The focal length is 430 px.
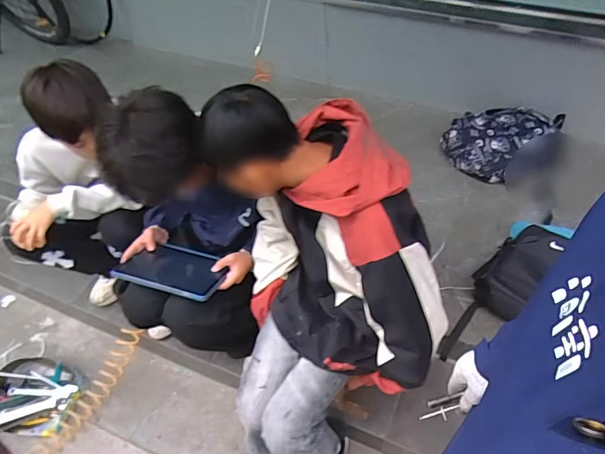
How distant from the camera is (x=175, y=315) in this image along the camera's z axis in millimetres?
1079

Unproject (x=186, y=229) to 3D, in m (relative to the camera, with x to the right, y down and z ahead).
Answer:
(-0.323, 0.007, 1.235)

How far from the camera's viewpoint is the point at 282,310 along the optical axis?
103.4 cm

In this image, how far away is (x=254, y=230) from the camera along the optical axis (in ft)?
3.66

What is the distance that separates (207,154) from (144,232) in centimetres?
53.4

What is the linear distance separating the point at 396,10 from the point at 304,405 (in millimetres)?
1442

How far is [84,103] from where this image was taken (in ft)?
3.18

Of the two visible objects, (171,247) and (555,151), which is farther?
(555,151)

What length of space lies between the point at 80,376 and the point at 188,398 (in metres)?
0.38

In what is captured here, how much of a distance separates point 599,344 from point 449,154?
143.0 cm

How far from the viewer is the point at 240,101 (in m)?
0.75

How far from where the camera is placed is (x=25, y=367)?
60.13 inches

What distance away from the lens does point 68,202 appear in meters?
1.18

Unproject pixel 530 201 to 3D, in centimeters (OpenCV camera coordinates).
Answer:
(81.1, -9.2, 144.7)

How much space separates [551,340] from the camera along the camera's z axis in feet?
0.94

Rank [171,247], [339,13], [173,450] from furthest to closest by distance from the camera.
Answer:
[339,13]
[173,450]
[171,247]

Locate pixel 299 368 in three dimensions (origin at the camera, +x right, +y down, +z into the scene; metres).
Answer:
(-0.006, 0.311, 0.940)

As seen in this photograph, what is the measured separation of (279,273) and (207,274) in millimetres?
189

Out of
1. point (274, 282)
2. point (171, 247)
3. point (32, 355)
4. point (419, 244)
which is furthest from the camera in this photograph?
point (32, 355)

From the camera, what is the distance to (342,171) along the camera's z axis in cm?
77.1

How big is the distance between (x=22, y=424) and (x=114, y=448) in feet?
0.98

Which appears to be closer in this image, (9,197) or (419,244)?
(419,244)
